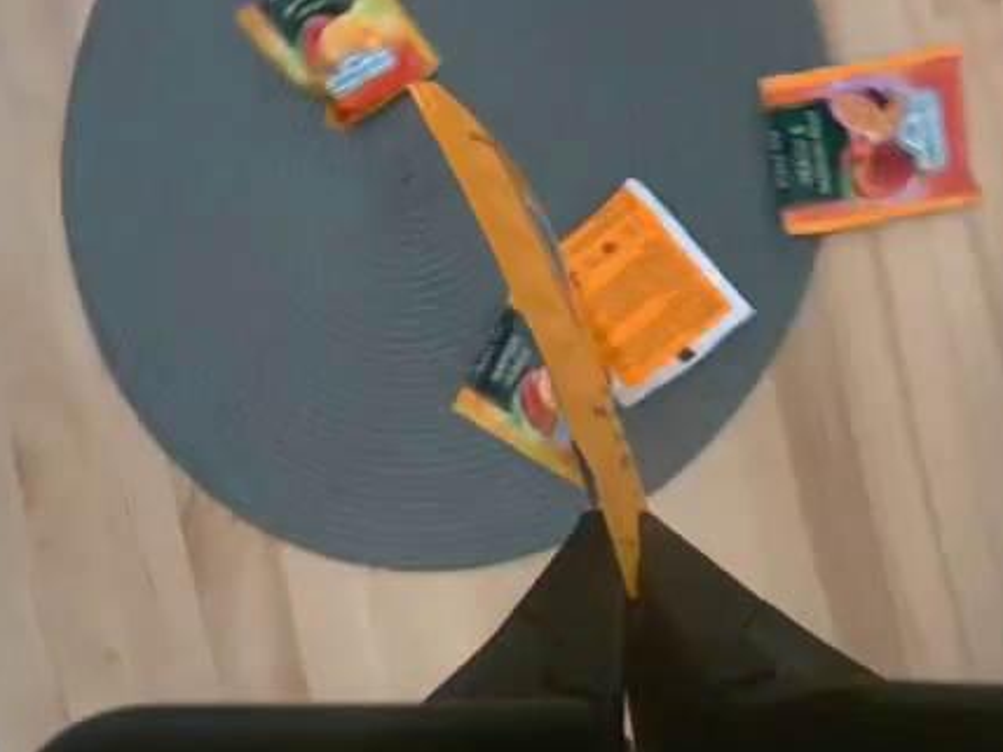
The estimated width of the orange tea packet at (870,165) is 7.5 centimeters.
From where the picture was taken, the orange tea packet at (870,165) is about 30.5 centimeters away.
